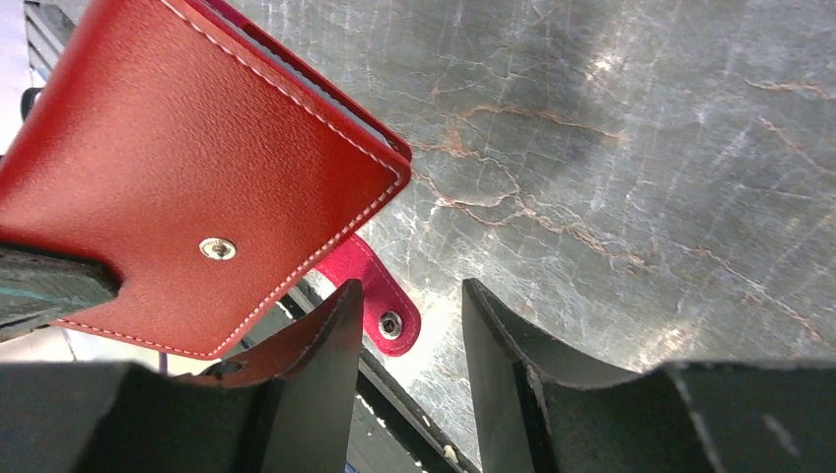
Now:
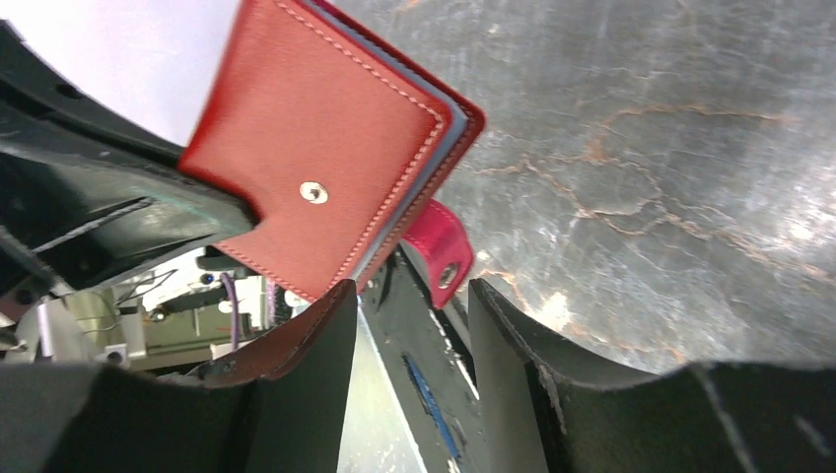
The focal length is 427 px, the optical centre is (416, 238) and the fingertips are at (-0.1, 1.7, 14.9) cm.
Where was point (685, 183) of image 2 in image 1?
[541, 183]
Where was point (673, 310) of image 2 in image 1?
[531, 291]
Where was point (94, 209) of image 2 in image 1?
out of view
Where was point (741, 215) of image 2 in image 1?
[586, 214]
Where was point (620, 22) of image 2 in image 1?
[477, 15]
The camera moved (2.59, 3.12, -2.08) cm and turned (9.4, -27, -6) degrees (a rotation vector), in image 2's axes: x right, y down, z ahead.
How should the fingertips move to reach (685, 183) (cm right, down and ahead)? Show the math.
Match in image 1: (541, 183)
Lens distortion: small
Without the rotation = (541, 183) rotated by (-9.4, 27, 6) degrees = (820, 279)
Shift in x = 820 - 685 = 135 px
Pixels from centre = 820 - 416 = 404 px
Depth = (focal length × move right - pixels from centre × move ahead) / shift = (427 × 2.59 - 404 × (-2.08)) / 135 = (1105.93 - (-840.32)) / 135 = 1946.25 / 135 = 14.4 cm
Right of the camera = (x - centre x) × depth / focal length = (685 - 416) × 14.4 / 427 = 9.1 cm
Down from the camera = (y - centre y) × depth / focal length = (183 - 238) × 14.4 / 427 = -1.9 cm
Offset = (right, down, depth) - fingertips = (9.1, -1.9, 14.4) - (-0.1, 1.7, 14.9) = (9.2, -3.6, -0.5) cm
Would closing now pinch that exact spot? no
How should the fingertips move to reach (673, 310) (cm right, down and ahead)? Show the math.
Match in image 1: (531, 291)
Lens distortion: small
Without the rotation = (531, 291) rotated by (-9.4, 27, 6) degrees = (800, 423)
Shift in x = 800 - 673 = 127 px
Pixels from centre = 800 - 416 = 384 px
Depth = (focal length × move right - pixels from centre × move ahead) / shift = (427 × 2.59 - 384 × (-2.08)) / 127 = (1105.93 - (-798.72)) / 127 = 1904.65 / 127 = 15.0 cm
Right of the camera = (x - centre x) × depth / focal length = (673 - 416) × 15.0 / 427 = 9.0 cm
Down from the camera = (y - centre y) × depth / focal length = (310 - 238) × 15.0 / 427 = 2.5 cm
Offset = (right, down, depth) - fingertips = (9.0, 2.5, 15.0) - (-0.1, 1.7, 14.9) = (9.1, 0.8, 0.1) cm
Would closing now pinch that exact spot? no
